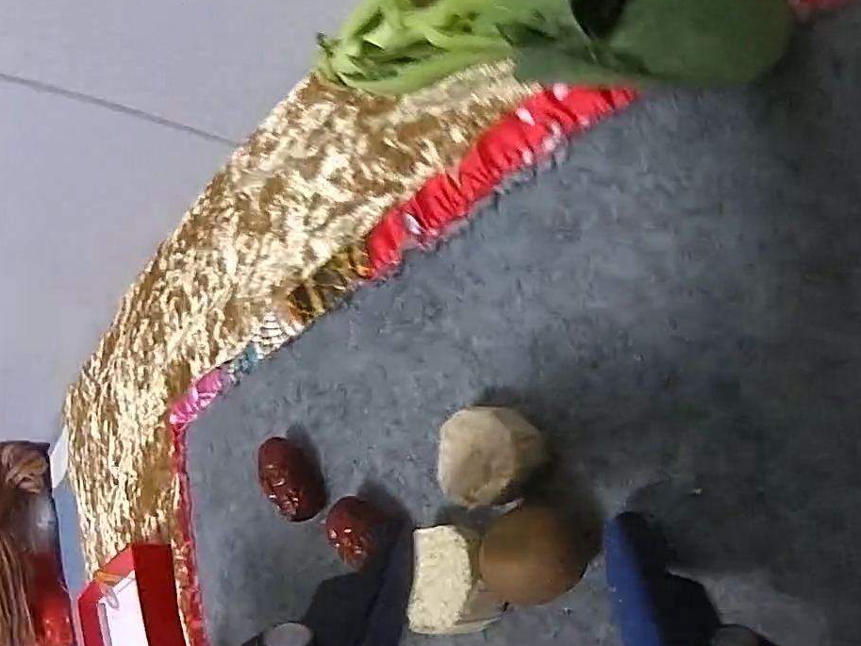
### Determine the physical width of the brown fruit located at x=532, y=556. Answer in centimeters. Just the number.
2.3

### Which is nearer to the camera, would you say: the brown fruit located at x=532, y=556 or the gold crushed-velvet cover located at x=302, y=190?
brown fruit

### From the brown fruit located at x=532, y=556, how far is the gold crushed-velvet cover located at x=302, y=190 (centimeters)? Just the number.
17.2

